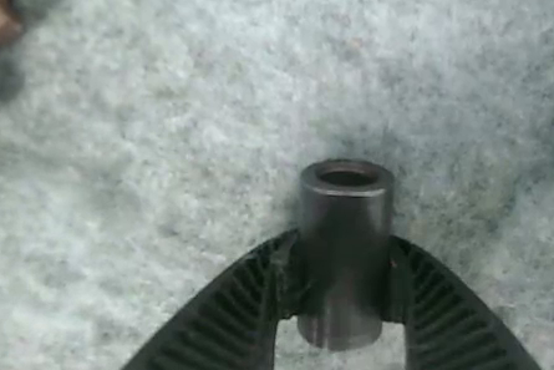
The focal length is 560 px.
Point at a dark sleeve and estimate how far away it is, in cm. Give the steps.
Position in the image: (345, 222)
Edges: (342, 349), (346, 160)
Size in pixels = sqrt((346 - 342)**2 + (349 - 160)**2) = 189 px
Physical size ~ 3.7 cm
Depth = focal length * physical size / size in pixels = 560 * 3.7 / 189 = 11.0 cm
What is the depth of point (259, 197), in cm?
11.8
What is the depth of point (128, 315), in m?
0.125
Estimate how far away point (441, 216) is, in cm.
11.9
